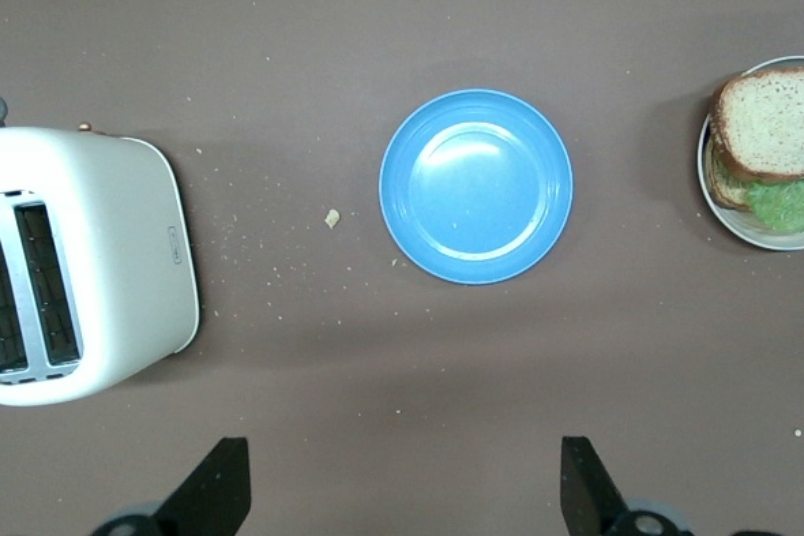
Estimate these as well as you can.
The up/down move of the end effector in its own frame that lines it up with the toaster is 1 cm up.
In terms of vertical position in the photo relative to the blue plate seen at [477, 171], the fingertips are further down.
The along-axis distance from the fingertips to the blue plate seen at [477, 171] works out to 40 cm.
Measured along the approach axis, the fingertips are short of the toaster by 25 cm.
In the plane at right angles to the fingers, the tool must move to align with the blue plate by 5 cm to the right and 11 cm up.
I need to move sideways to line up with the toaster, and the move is 26 cm to the left.
